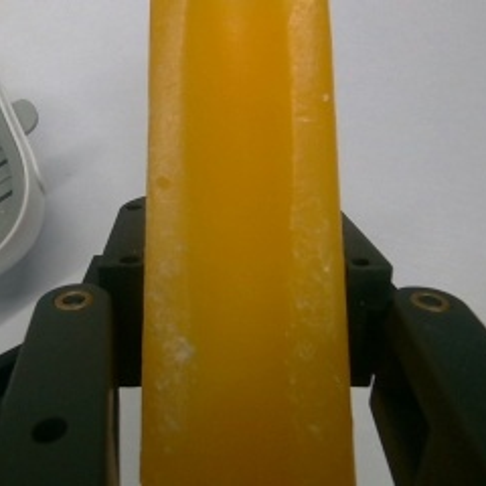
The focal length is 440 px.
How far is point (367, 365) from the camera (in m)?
0.09
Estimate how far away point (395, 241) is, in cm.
23.8
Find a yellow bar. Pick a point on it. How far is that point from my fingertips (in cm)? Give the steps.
Where the fingertips would meet: pixel (218, 224), depth ≈ 10.8 cm
Yellow bar: pixel (244, 379), depth ≈ 7.0 cm
Ahead = object depth - fingertip depth = 7.0 - 10.8 = -3.8 cm
Right of the fingertips ≈ 0.3 cm
Down from the fingertips ≈ 2.6 cm
Total distance = √(ahead² + right² + down²) = √((-3.8)² + 0.3² + 2.6²) = 4.6 cm
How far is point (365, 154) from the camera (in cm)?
25.4
